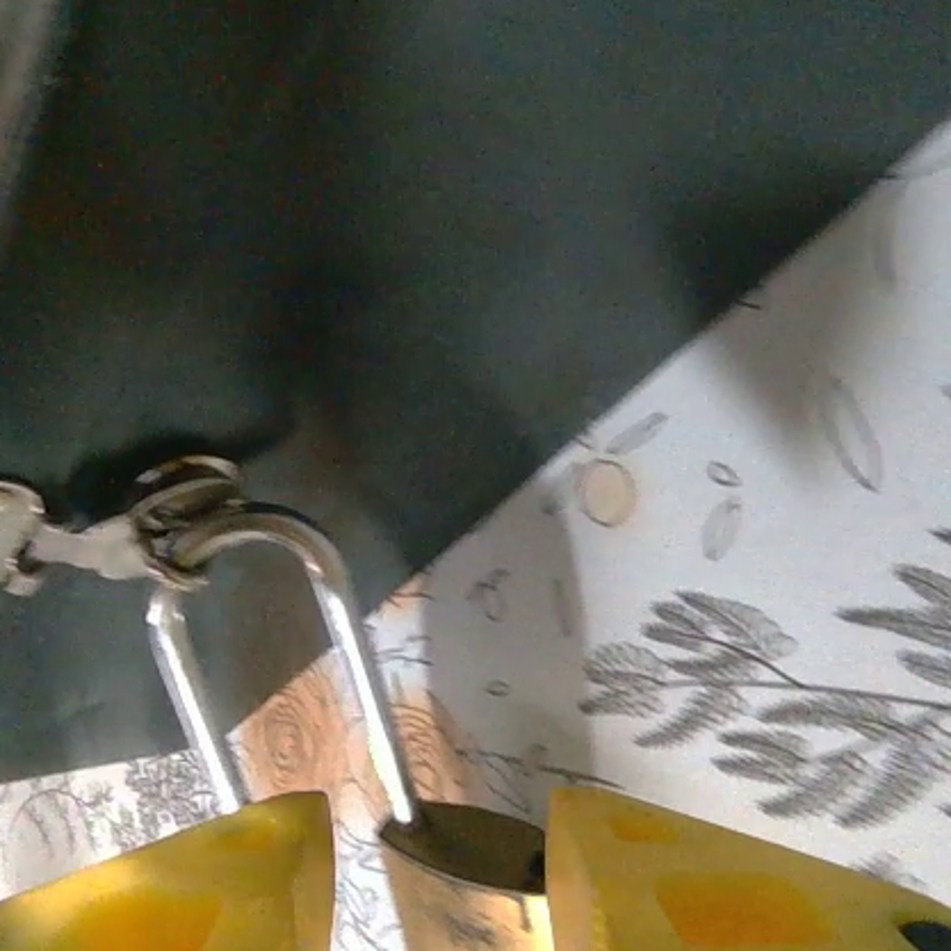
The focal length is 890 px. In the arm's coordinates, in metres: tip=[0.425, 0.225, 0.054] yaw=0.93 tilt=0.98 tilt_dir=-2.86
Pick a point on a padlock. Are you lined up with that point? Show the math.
Padlock: at (480, 931)
Spot straight below the gripper: (663, 775)
Gap right in the picture ≈ -0.016 m
Gap up in the picture ≈ -0.020 m
Picture right, in the arm's axes = (cos(yaw), sin(yaw)) = (cos(0.93), sin(0.93)) = (0.598, 0.802)
Picture up, in the arm's axes = (-sin(yaw), cos(yaw)) = (-0.802, 0.598)
Move = gap right × picture right + gap up × picture up = -0.016 × (0.598, 0.802) + (-0.020) × (-0.802, 0.598) = (0.006, -0.025) m
Goal = tip + move = (0.425, 0.225) + (0.006, -0.025) = (0.431, 0.200) m
Length of the move = √(0.006² + (-0.025)²) = 0.026 m
Lined up (within 0.02 m)? 0.026 ≥ 0.02, so no
